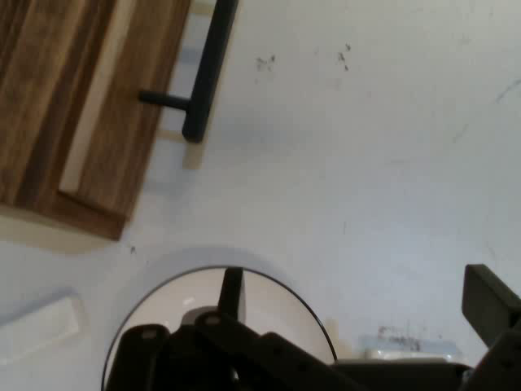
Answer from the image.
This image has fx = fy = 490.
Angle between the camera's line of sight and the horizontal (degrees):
76
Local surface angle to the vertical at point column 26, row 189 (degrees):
62
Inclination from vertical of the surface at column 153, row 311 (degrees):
78
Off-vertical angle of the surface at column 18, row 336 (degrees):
88
